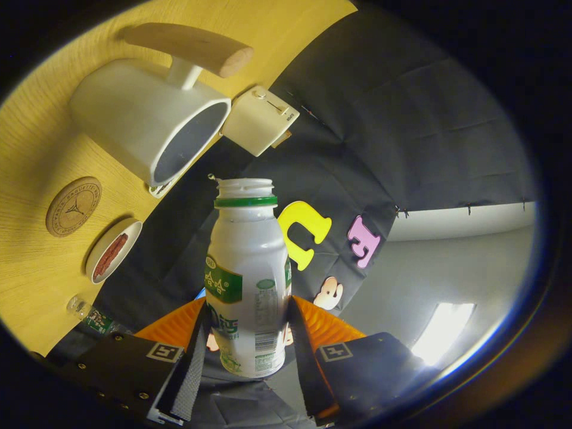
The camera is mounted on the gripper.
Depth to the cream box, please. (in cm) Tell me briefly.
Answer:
Close to 47.6 cm.
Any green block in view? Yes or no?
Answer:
No
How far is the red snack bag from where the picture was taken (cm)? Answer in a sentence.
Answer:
This image doesn't seem to have a red snack bag in it.
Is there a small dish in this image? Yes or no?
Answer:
Yes
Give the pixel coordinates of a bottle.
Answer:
(248,280)
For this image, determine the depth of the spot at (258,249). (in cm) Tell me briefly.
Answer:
Approximately 10.0 cm.
